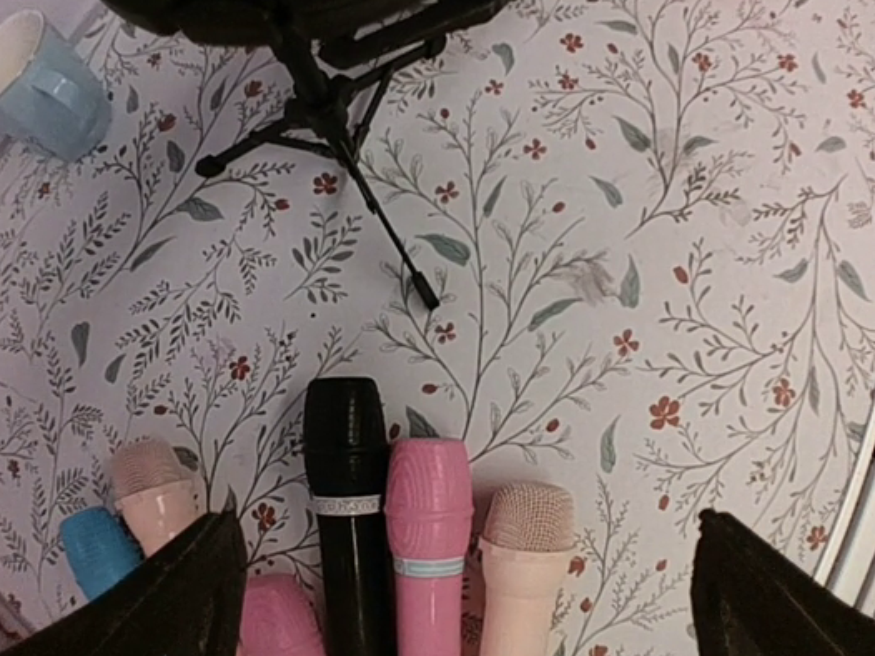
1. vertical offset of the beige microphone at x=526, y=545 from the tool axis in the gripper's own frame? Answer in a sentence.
For the arm to point straight at the beige microphone at x=526, y=545, its up/down shift in the gripper's own frame is 5.3 inches down.
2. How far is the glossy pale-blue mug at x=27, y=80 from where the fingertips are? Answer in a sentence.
The distance separating the glossy pale-blue mug at x=27, y=80 from the fingertips is 15.0 inches.
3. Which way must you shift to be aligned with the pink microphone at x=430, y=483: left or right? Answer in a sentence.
Relative to my fingers, the pink microphone at x=430, y=483 is on my left.
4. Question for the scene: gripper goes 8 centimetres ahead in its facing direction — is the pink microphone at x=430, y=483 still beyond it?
yes
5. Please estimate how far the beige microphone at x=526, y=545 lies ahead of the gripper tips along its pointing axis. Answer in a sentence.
Along the tool axis, the beige microphone at x=526, y=545 sits beyond the tool tip by 3.9 inches.
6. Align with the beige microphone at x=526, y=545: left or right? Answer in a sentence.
The side of the gripper that the beige microphone at x=526, y=545 is on is the right.
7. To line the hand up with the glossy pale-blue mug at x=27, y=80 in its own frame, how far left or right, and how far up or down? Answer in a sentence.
To center the glossy pale-blue mug at x=27, y=80 on the tool axis, the gripper moves 11.2 inches left and 2.9 inches up.
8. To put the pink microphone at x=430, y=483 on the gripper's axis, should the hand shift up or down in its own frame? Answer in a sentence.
In gripper coordinates, pointing straight at the pink microphone at x=430, y=483 requires the gripper to move down.
